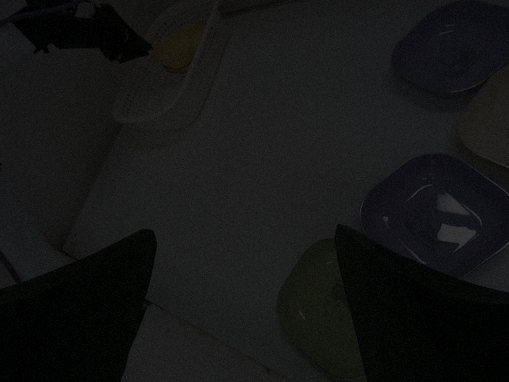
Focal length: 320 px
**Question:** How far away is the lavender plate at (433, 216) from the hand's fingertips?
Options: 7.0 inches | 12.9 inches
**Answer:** 12.9 inches

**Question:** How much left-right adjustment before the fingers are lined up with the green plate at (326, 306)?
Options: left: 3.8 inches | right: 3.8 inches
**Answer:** right: 3.8 inches

